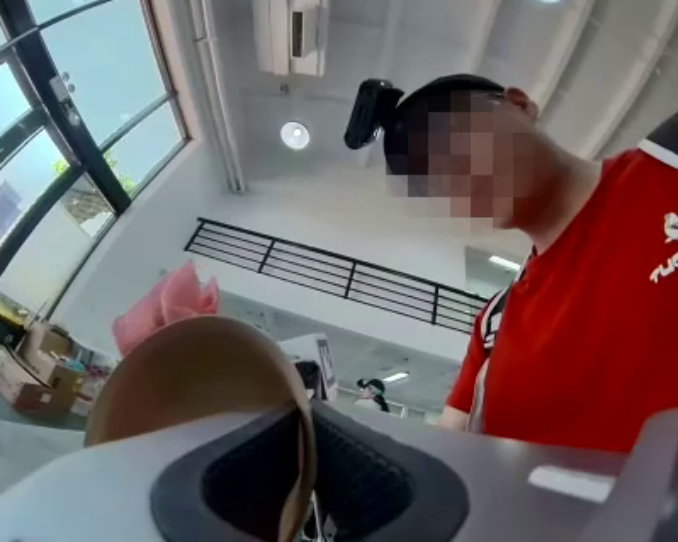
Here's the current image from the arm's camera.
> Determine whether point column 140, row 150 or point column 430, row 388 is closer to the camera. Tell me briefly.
Point column 140, row 150 is nearer.
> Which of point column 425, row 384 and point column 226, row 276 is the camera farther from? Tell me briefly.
Point column 425, row 384 is further.
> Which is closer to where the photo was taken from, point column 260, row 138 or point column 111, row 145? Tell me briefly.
Pretty sure it's point column 111, row 145.
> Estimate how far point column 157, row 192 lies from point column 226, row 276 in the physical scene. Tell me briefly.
Best guess: 5.8 ft.
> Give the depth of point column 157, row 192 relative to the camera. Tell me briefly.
Roughly 10.8 ft from the viewpoint.
